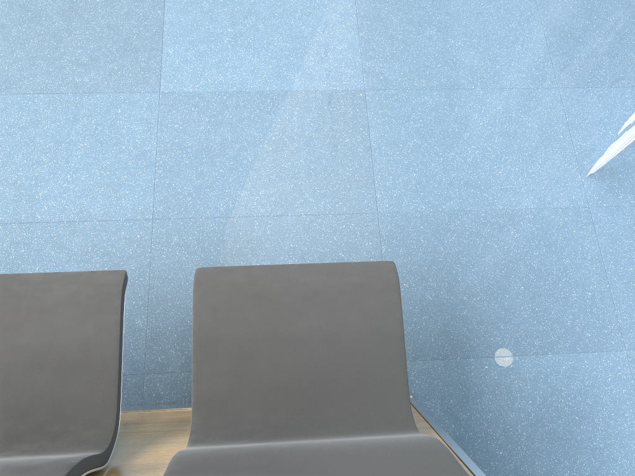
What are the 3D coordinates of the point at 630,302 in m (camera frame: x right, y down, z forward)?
(1.01, 0.21, 1.78)

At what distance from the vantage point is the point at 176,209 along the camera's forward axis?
180 centimetres

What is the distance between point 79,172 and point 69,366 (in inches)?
32.4

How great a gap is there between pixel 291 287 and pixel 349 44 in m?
1.17

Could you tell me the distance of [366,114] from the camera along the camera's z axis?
198cm

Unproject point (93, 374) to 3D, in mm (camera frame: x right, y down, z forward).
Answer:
(-498, 303, 1224)

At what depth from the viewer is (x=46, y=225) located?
5.76 feet

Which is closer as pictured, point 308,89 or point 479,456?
point 479,456

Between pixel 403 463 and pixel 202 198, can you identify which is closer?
pixel 403 463

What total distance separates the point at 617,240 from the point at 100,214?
172 cm

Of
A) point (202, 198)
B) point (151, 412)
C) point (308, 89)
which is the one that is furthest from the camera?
point (308, 89)

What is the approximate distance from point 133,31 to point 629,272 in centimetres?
194

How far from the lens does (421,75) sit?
2054 millimetres

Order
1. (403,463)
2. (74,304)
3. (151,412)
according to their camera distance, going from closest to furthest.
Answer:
(403,463)
(74,304)
(151,412)

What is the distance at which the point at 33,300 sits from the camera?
4.12 ft

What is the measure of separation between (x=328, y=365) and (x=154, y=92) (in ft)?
4.03

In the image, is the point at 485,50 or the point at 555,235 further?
the point at 485,50

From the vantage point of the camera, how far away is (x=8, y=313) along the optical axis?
124 centimetres

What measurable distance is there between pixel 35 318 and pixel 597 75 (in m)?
2.08

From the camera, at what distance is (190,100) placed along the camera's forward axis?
1.96m

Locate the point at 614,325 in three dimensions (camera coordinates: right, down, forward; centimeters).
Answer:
(94, 28, 175)

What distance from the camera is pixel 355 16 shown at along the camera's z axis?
2.14m

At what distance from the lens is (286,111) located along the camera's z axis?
1.96m
